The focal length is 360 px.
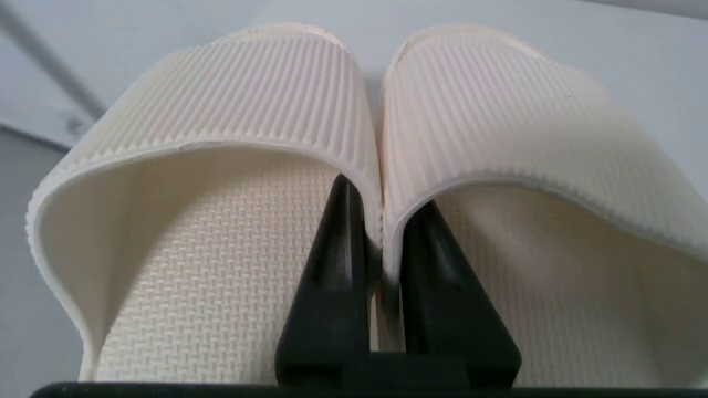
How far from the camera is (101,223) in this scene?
7.49 inches

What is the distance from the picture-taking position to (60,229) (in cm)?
16.9

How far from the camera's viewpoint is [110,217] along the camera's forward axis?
0.188m

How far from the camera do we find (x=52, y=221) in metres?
0.164
